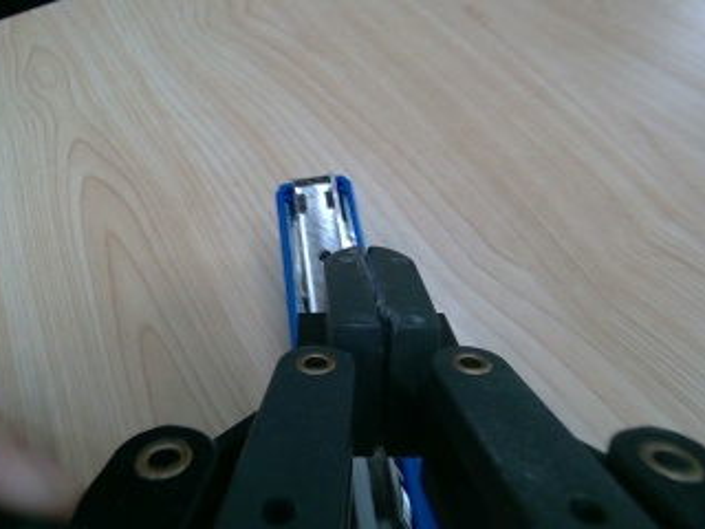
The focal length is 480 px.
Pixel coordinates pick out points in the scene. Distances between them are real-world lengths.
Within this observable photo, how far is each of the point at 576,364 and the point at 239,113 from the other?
0.599ft

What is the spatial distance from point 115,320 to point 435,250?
0.403 feet

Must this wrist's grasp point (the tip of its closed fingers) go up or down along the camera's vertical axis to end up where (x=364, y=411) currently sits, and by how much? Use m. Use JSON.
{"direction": "down", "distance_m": 0.018}

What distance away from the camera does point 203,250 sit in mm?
189

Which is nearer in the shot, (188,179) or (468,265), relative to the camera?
(468,265)

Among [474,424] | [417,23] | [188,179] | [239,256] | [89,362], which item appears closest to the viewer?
[474,424]

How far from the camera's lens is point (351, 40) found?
262 mm

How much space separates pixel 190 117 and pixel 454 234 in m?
0.141

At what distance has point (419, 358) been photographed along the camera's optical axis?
0.251ft

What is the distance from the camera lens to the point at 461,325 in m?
0.168

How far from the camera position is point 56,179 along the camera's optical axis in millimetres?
213

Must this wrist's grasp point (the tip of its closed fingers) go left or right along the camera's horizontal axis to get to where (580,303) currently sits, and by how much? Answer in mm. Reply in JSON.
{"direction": "right", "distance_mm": 77}

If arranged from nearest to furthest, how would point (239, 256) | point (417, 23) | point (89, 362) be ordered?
point (89, 362) < point (239, 256) < point (417, 23)

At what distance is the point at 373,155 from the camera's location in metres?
0.214

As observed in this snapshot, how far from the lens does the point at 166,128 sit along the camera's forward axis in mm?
229

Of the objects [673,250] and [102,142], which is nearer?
[673,250]

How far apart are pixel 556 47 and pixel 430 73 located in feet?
0.225

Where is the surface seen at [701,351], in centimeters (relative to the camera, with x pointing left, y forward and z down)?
(-11.3, 16.1, 2.8)

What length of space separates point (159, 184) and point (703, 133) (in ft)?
0.785

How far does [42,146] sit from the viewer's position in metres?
0.226

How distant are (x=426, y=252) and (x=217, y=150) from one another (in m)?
0.108

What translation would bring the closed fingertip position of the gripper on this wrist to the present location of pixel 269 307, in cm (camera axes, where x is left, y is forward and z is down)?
(3.3, 6.1, 0.9)

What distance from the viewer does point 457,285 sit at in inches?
6.97

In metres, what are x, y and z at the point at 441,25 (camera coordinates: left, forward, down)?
(-0.049, 0.268, -0.133)

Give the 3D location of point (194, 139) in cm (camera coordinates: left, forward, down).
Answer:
(7.5, 22.4, -5.9)

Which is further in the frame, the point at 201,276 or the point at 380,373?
the point at 201,276

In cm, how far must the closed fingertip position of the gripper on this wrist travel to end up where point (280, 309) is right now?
6.7
